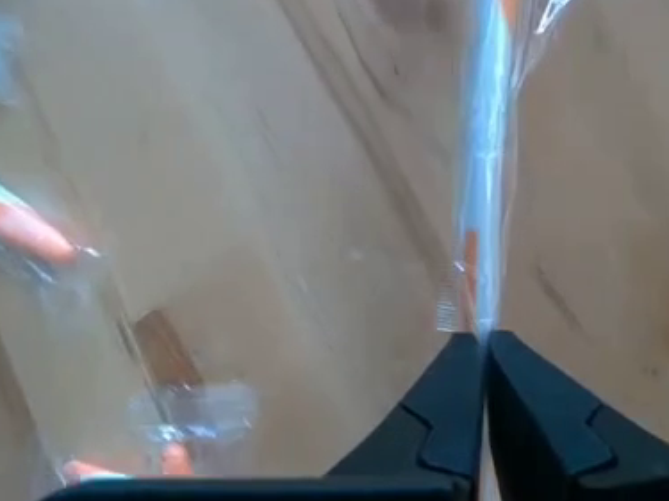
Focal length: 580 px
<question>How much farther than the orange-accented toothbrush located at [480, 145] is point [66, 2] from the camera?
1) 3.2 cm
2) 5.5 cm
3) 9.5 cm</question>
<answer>2</answer>
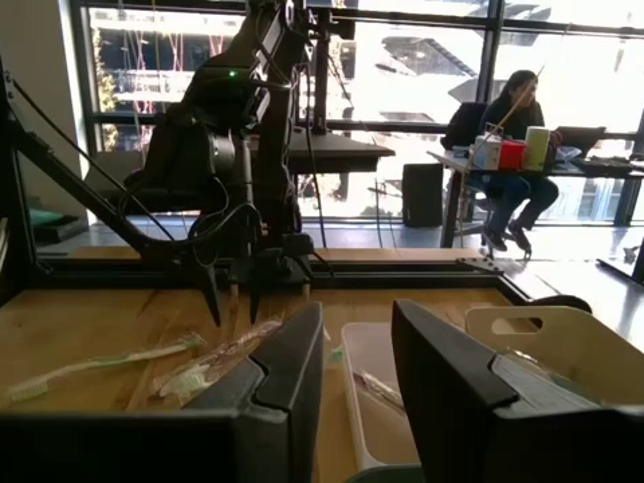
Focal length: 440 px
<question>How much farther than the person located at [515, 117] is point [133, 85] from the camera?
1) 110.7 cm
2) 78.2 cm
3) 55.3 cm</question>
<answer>2</answer>
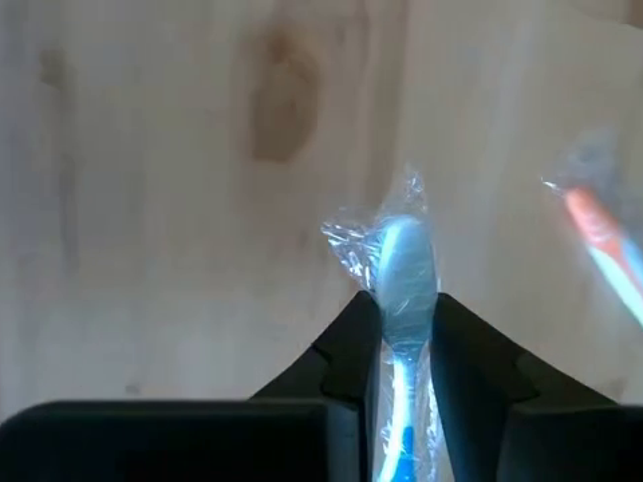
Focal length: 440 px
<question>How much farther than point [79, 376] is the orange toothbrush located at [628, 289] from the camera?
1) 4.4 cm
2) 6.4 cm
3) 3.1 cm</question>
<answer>3</answer>
